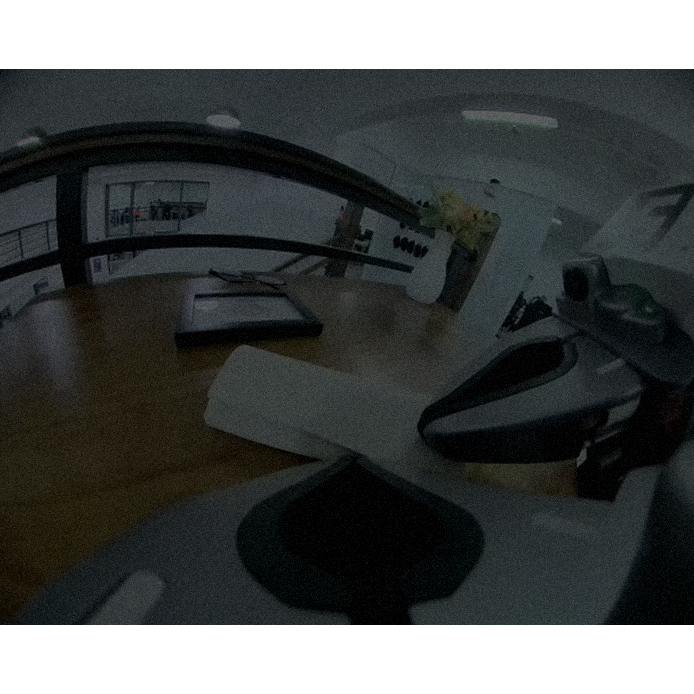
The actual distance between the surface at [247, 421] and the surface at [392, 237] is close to 419 centimetres.
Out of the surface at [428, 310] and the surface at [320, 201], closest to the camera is the surface at [428, 310].
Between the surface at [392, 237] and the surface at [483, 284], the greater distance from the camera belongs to the surface at [392, 237].
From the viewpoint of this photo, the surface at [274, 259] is 188 centimetres away.
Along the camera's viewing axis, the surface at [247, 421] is 10 centimetres out.
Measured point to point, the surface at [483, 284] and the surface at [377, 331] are 316 centimetres apart.
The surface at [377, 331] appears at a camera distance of 30 centimetres.
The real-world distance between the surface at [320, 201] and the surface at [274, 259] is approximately 145 centimetres.
